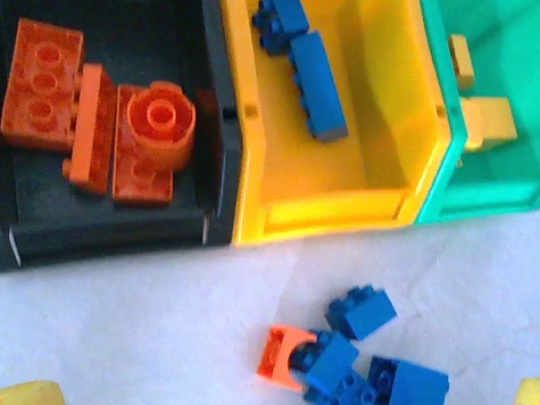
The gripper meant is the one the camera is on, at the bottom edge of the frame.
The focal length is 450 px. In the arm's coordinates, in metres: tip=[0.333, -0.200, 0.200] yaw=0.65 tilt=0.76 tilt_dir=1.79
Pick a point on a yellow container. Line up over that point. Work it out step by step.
Yellow container: pixel (380, 29)
Spot straight below the gripper: (172, 360)
Error right in the image ≈ 0.112 m
Error up in the image ≈ 0.204 m
Image right, in the arm's axes = (cos(yaw), sin(yaw)) = (cos(0.65), sin(0.65)) = (0.796, 0.605)
Image up, in the arm's axes = (-sin(yaw), cos(yaw)) = (-0.605, 0.796)
Move = error right × image right + error up × image up = 0.112 × (0.796, 0.605) + 0.204 × (-0.605, 0.796) = (-0.034, 0.230) m
Target = tip + move = (0.333, -0.200) + (-0.034, 0.230) = (0.299, 0.030) m
Length of the move = √((-0.034)² + 0.230²) = 0.232 m
Lined up before moving (within 0.02 m)? 0.232 ≥ 0.02, so no
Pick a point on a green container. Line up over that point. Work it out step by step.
Green container: pixel (497, 2)
Spot straight below the gripper: (172, 360)
Error right in the image ≈ 0.225 m
Error up in the image ≈ 0.261 m
Image right, in the arm's axes = (cos(yaw), sin(yaw)) = (cos(0.65), sin(0.65)) = (0.796, 0.605)
Image up, in the arm's axes = (-sin(yaw), cos(yaw)) = (-0.605, 0.796)
Move = error right × image right + error up × image up = 0.225 × (0.796, 0.605) + 0.261 × (-0.605, 0.796) = (0.021, 0.344) m
Target = tip + move = (0.333, -0.200) + (0.021, 0.344) = (0.354, 0.144) m
Length of the move = √(0.021² + 0.344²) = 0.345 m
Lined up before moving (within 0.02 m)? 0.345 ≥ 0.02, so no
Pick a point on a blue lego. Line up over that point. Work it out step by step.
Blue lego: pixel (355, 315)
Spot straight below the gripper: (172, 360)
Error right in the image ≈ 0.102 m
Error up in the image ≈ 0.025 m
Image right, in the arm's axes = (cos(yaw), sin(yaw)) = (cos(0.65), sin(0.65)) = (0.796, 0.605)
Image up, in the arm's axes = (-sin(yaw), cos(yaw)) = (-0.605, 0.796)
Move = error right × image right + error up × image up = 0.102 × (0.796, 0.605) + 0.025 × (-0.605, 0.796) = (0.066, 0.082) m
Target = tip + move = (0.333, -0.200) + (0.066, 0.082) = (0.399, -0.118) m
Length of the move = √(0.066² + 0.082²) = 0.105 m
Lined up before moving (within 0.02 m)? 0.105 ≥ 0.02, so no
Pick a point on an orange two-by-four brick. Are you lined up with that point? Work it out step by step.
Orange two-by-four brick: pixel (39, 107)
Spot straight below the gripper: (172, 360)
Error right in the image ≈ -0.079 m
Error up in the image ≈ 0.133 m
Image right, in the arm's axes = (cos(yaw), sin(yaw)) = (cos(0.65), sin(0.65)) = (0.796, 0.605)
Image up, in the arm's axes = (-sin(yaw), cos(yaw)) = (-0.605, 0.796)
Move = error right × image right + error up × image up = -0.079 × (0.796, 0.605) + 0.133 × (-0.605, 0.796) = (-0.143, 0.058) m
Target = tip + move = (0.333, -0.200) + (-0.143, 0.058) = (0.190, -0.142) m
Length of the move = √((-0.143)² + 0.058²) = 0.154 m
Lined up (within 0.02 m)? 0.154 ≥ 0.02, so no
